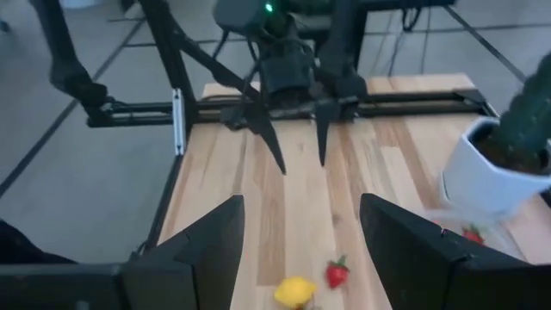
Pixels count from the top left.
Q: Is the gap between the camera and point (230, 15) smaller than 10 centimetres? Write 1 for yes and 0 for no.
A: 0
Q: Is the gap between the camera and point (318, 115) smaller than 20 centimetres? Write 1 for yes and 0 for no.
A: 0
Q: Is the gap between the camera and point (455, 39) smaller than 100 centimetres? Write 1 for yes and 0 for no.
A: 0
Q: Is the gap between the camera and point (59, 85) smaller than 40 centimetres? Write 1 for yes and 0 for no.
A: 0
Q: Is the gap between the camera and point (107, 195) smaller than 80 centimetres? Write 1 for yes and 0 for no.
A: 0
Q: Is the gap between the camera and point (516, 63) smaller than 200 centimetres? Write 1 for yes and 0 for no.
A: 0
